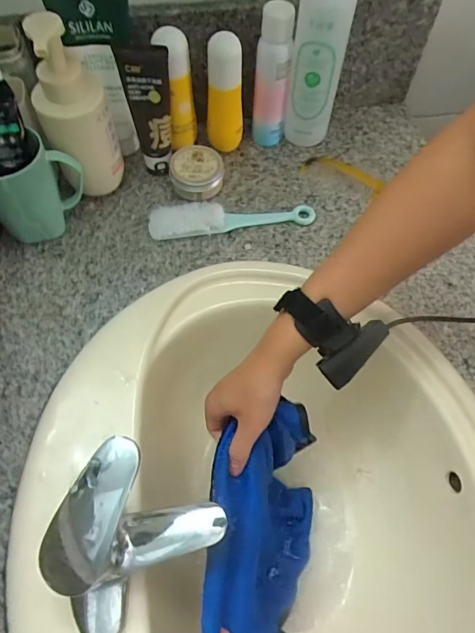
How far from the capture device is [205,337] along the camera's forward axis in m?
0.491

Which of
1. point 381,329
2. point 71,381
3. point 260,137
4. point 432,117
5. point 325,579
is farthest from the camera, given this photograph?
point 432,117

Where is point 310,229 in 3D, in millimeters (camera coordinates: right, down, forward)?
(93, -110, 548)

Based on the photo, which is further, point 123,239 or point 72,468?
point 123,239

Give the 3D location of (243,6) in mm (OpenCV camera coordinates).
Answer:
(7, -357, 499)

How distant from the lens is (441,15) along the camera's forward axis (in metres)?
0.564

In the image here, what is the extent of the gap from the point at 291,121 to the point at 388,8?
0.567ft

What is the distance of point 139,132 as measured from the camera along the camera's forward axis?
0.536 meters

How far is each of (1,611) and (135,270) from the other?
13.54 inches

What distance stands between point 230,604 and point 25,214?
1.426 feet

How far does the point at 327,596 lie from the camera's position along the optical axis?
1.569 ft

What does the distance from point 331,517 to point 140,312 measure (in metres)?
0.332

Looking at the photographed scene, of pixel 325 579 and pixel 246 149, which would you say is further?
pixel 246 149

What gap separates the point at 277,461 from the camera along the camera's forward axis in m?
0.475

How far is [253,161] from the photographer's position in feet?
1.969

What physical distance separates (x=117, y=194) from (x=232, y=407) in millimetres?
324

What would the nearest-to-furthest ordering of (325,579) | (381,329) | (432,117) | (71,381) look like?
(381,329), (71,381), (325,579), (432,117)

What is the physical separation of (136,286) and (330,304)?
0.245 meters

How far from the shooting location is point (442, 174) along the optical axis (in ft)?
0.996

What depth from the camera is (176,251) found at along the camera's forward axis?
1.730 feet

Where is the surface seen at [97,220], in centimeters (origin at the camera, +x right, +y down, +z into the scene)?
(-17.6, -12.1, 54.3)

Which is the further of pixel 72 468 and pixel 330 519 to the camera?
pixel 330 519

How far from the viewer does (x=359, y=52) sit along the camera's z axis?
580 mm
